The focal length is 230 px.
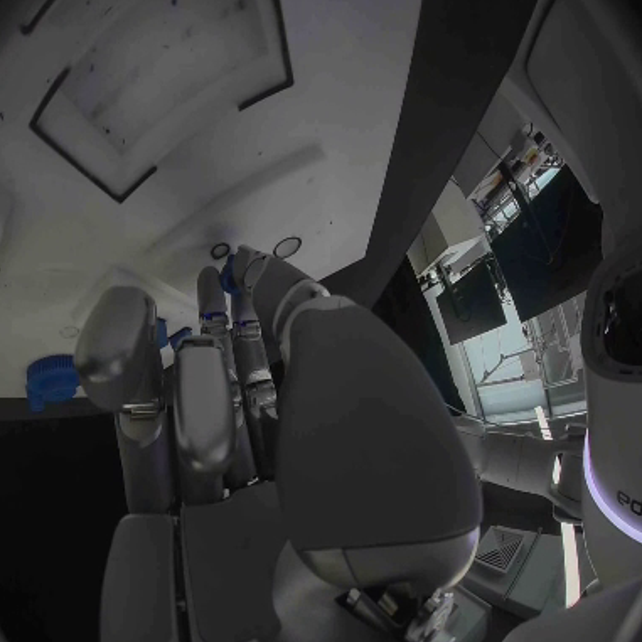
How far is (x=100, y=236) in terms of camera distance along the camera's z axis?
0.230ft

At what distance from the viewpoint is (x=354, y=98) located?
0.278ft

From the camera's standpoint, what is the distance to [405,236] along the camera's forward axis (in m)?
0.272

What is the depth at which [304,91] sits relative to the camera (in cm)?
7.3

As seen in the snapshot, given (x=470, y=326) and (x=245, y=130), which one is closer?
(x=245, y=130)

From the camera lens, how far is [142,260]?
3.85 inches

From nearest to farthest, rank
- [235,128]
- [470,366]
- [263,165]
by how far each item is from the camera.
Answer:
[235,128]
[263,165]
[470,366]

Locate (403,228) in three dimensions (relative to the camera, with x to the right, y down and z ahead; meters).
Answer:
(0.096, -0.086, 0.249)

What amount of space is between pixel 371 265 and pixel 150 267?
10.25 inches

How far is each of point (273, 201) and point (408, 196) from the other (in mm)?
133

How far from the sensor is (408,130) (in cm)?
11.9

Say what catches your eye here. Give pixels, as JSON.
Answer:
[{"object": "board", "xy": [64, 196]}]

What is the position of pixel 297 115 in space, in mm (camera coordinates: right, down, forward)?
(-8, -69, 81)

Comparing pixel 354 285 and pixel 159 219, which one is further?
pixel 354 285

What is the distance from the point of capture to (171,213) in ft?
0.291

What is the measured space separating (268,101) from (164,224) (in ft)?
0.219

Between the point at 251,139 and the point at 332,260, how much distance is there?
150mm

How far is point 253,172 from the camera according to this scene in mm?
96
